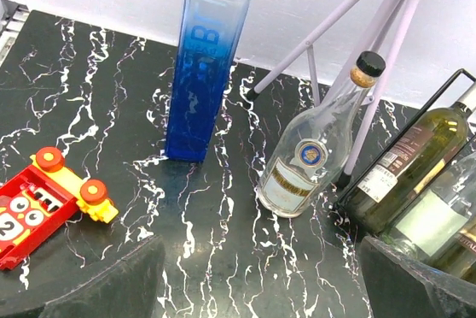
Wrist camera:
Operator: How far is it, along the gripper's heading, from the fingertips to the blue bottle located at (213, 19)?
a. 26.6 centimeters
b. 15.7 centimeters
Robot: a. 26.6 centimeters
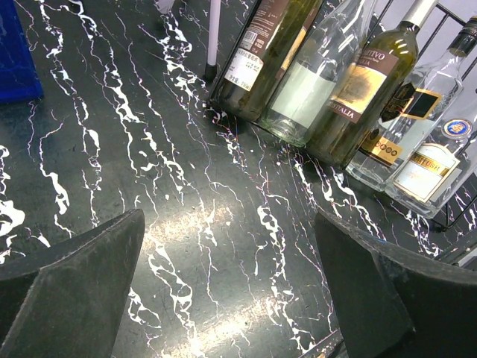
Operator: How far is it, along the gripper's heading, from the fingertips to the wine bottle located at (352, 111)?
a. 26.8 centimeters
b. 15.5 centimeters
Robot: a. 26.8 centimeters
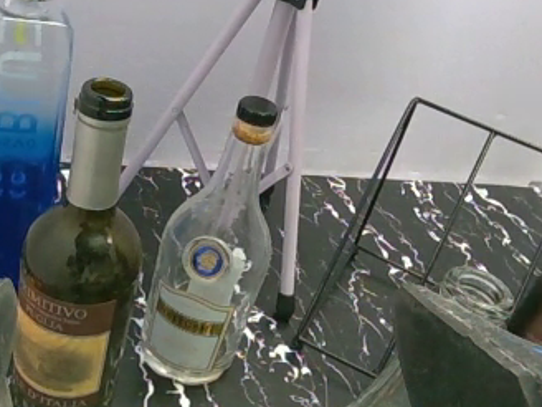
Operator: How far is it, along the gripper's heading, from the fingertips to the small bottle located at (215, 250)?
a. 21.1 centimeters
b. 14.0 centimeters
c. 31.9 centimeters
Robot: a. 21.1 centimeters
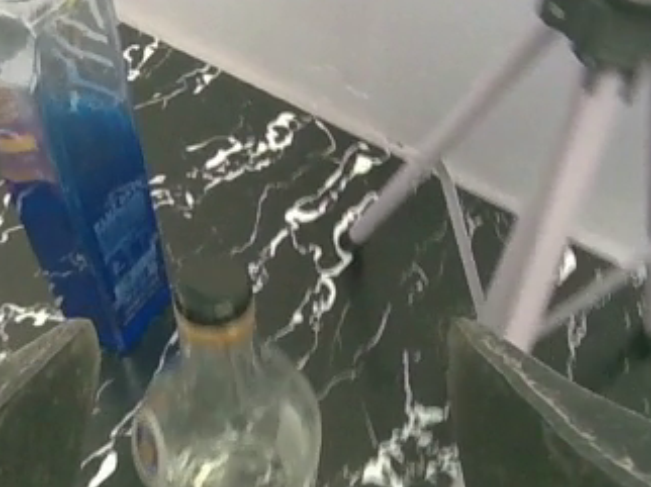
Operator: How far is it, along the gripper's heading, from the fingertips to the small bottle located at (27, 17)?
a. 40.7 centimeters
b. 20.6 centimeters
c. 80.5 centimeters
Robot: b. 20.6 centimeters
